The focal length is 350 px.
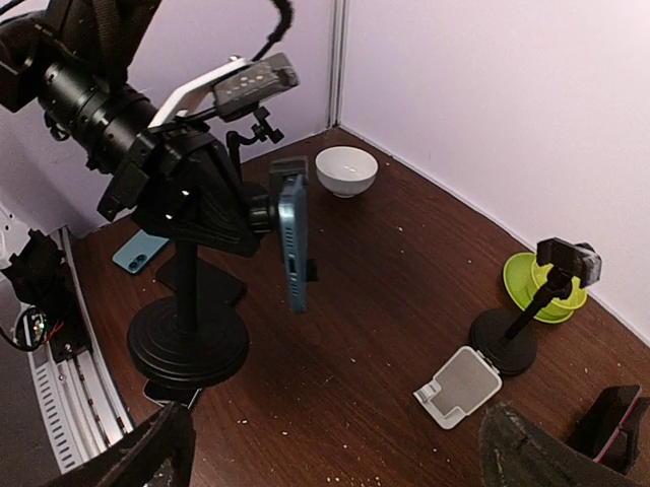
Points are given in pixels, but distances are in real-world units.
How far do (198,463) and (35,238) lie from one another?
36.2 cm

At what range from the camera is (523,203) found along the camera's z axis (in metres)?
0.60

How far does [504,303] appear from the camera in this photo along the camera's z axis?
0.51 meters

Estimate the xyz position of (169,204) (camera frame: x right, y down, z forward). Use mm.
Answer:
(-101, -23, 201)

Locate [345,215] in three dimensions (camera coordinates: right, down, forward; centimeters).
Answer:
(2.9, -4.7, 63.5)

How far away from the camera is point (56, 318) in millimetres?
408

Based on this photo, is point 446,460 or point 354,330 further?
point 354,330

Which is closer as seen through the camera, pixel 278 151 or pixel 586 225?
pixel 586 225

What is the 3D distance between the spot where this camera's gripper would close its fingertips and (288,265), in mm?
96

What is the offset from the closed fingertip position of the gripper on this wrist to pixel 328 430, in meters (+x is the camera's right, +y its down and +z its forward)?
(-0.003, 0.171, 0.275)

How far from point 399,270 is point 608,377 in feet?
1.35

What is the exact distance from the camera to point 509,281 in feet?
1.73

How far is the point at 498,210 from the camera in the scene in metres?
0.66

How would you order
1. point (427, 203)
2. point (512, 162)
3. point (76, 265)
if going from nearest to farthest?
point (76, 265), point (512, 162), point (427, 203)

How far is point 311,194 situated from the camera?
2.204ft

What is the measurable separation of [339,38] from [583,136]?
1.966 feet

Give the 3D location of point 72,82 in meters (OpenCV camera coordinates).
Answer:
(-0.171, -0.106, 0.168)

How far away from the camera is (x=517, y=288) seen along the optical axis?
0.52 m

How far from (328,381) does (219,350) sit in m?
0.19

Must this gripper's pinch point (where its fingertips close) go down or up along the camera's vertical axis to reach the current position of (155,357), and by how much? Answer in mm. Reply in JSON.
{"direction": "down", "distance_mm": 40}

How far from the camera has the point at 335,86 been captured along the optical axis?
848 mm

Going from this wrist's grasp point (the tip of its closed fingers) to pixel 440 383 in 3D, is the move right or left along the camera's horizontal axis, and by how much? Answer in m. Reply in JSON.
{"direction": "right", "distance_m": 0.129}

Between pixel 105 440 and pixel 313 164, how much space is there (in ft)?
2.15

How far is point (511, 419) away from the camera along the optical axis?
7.3 centimetres

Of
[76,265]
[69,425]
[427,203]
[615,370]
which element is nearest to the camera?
[69,425]

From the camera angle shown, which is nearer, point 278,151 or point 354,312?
point 354,312

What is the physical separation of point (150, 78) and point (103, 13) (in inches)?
19.34
